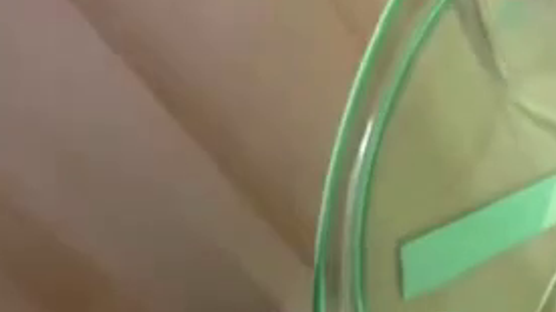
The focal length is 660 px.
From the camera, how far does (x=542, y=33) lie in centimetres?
13.0

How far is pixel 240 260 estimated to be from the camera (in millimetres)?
105

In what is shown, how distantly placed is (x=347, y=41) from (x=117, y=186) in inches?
1.71

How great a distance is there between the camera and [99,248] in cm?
9.3

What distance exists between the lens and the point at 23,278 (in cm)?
8.9

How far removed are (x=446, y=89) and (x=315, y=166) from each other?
3.0cm

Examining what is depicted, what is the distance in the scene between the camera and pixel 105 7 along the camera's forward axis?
9.0 cm

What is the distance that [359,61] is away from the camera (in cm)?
11.0

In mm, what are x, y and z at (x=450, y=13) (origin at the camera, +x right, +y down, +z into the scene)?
(31, -25, 118)

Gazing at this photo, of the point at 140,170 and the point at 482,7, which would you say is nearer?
the point at 140,170

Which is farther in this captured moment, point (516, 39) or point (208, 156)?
point (516, 39)

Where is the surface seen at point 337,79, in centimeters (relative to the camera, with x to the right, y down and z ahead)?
(1.0, -1.2, 10.8)

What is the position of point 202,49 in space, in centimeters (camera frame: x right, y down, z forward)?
(-1.1, -1.5, 9.7)

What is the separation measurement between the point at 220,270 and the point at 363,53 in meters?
0.043

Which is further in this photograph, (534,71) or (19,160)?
(534,71)

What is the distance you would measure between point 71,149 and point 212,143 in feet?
0.068

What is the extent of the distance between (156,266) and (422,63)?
0.058 metres

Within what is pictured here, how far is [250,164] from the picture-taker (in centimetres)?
10.4

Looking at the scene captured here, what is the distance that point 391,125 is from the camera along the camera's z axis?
0.115 m

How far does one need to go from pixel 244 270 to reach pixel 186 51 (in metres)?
0.035

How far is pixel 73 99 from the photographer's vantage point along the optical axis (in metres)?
0.090
